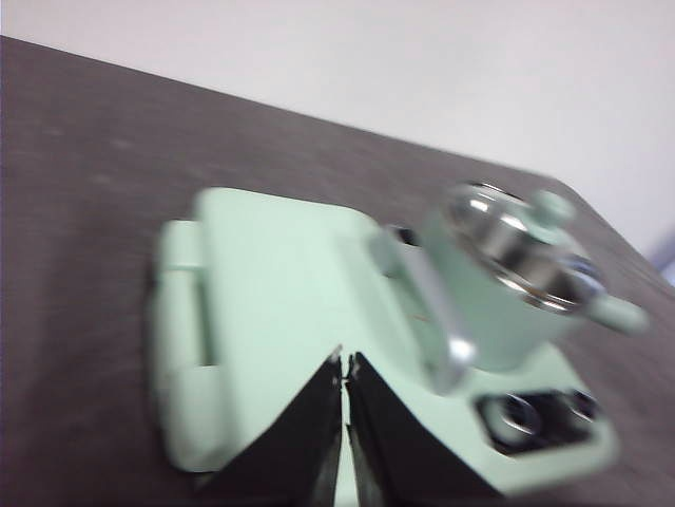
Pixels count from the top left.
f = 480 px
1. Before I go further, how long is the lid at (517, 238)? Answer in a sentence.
The overall length of the lid at (517, 238) works out to 145 millimeters.
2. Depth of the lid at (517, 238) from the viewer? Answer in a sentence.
The camera is separated from the lid at (517, 238) by 388 millimeters.
